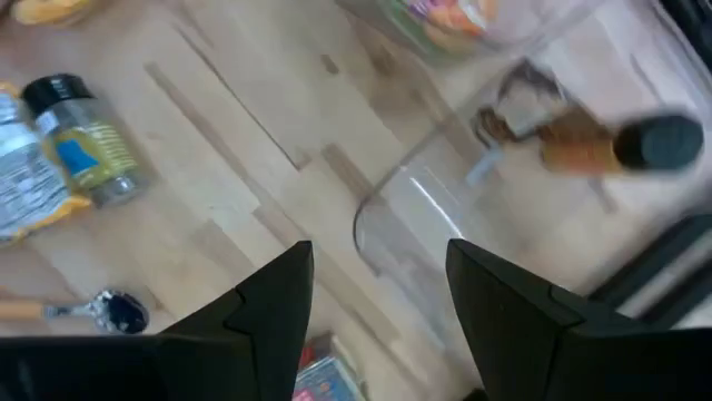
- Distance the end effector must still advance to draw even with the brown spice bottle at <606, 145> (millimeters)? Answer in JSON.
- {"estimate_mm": 161}
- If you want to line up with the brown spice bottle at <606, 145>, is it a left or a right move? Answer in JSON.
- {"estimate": "right"}
